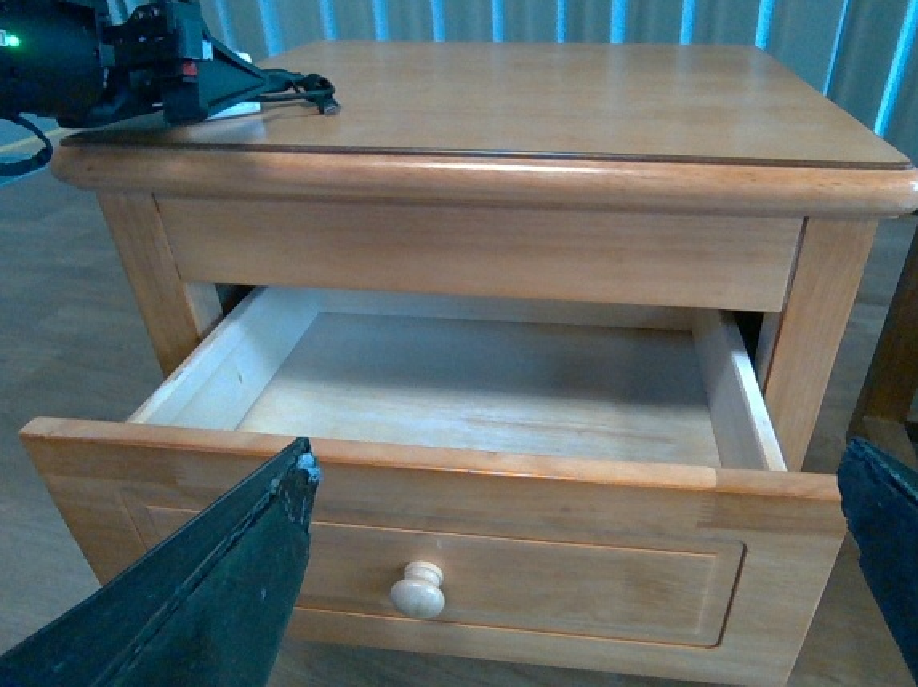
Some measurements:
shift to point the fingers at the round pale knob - 51 millimeters left, then 186 millimeters down.
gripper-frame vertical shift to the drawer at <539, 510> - 140 millimeters down.
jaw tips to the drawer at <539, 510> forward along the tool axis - 117 millimeters.
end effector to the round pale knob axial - 107 millimeters.
